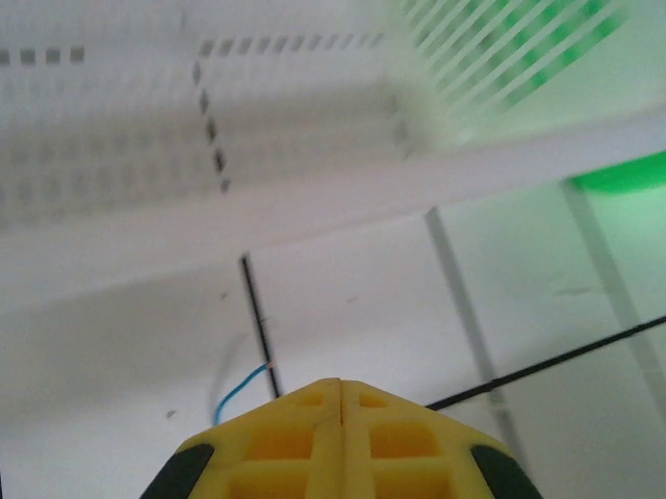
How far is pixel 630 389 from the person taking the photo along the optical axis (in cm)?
21.6

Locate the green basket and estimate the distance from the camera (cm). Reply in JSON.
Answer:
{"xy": [624, 172], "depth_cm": 21.0}

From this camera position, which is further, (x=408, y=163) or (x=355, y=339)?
(x=355, y=339)

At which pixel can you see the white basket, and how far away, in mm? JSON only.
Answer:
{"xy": [156, 135], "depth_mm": 187}

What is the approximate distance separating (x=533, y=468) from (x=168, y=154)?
0.223 meters

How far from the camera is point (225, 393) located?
16.6 cm

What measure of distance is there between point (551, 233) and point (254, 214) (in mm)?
208

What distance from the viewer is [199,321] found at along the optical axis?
0.171 meters

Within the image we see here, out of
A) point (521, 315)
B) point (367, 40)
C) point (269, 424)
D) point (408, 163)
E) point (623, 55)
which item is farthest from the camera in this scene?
point (367, 40)

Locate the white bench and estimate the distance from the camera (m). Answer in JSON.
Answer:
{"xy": [354, 303], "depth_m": 0.191}

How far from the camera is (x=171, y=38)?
7.98 inches

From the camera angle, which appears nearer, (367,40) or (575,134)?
(575,134)

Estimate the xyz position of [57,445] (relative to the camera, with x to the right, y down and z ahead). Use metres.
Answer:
(-0.099, 0.070, 0.147)

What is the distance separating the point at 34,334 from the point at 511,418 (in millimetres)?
208

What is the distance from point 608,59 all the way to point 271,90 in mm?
146

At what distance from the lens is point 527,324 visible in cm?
21.2

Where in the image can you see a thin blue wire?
[237,387]

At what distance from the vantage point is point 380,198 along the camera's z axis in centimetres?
8.7

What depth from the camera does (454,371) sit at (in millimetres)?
194

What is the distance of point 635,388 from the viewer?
0.217 metres

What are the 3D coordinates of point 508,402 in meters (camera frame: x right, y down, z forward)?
(0.085, 0.073, 0.196)
